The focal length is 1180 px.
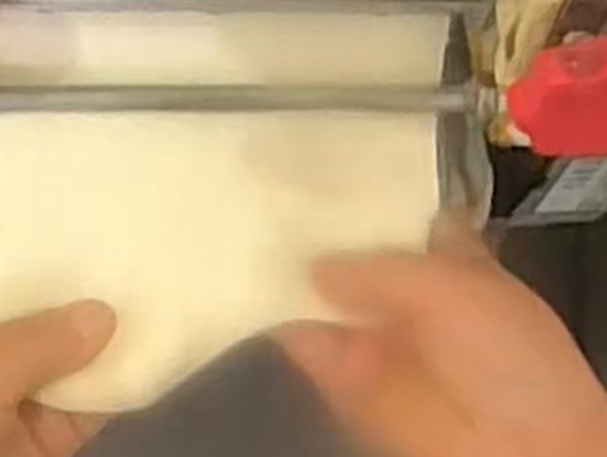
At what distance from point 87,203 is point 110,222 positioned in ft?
0.035

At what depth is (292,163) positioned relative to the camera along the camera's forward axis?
1.351 feet

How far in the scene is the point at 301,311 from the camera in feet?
1.304

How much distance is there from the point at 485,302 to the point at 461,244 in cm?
4.6

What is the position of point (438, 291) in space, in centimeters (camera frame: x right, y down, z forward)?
(4.3, 2.0, 37.9)

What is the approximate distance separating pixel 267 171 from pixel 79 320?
8.2cm

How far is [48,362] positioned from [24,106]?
8.8cm

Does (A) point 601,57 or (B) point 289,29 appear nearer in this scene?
(A) point 601,57

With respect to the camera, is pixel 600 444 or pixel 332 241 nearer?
pixel 600 444

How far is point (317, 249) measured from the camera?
0.405 metres

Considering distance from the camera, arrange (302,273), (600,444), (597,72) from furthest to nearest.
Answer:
(302,273) > (600,444) > (597,72)

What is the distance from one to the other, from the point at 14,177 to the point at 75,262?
0.036 meters

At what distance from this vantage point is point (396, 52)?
412mm

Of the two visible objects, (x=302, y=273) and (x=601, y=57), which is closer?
(x=601, y=57)

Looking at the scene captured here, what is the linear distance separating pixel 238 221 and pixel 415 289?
66mm

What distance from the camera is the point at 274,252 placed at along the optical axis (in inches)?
15.92

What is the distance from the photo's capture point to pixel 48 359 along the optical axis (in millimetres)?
382

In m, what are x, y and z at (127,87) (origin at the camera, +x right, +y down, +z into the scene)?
(-0.062, -0.050, 0.407)

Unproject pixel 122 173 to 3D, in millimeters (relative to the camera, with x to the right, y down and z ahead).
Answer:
(-63, -19, 406)

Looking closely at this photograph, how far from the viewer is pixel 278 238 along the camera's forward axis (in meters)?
0.406

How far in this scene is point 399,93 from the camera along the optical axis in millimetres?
414

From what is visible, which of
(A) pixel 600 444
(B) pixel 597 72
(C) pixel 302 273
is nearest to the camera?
(B) pixel 597 72

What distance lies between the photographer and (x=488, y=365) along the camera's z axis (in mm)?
367
